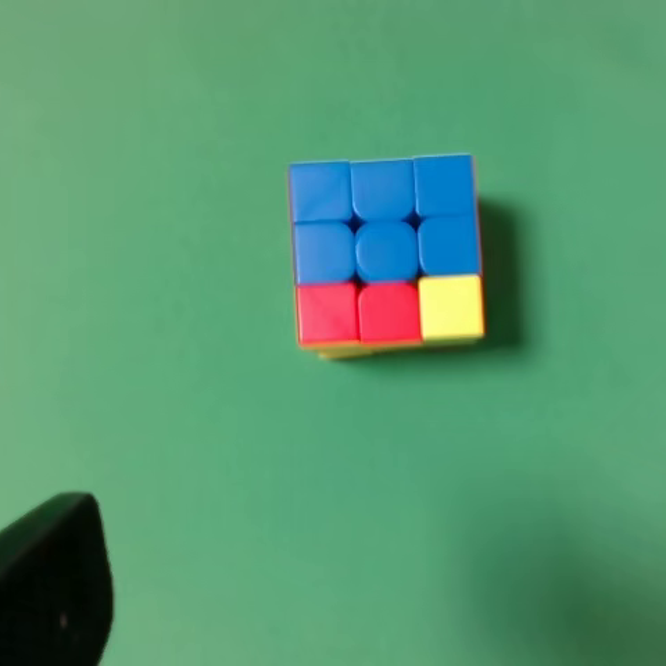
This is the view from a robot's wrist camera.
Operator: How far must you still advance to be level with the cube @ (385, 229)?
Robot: Around 5.6 in to go.
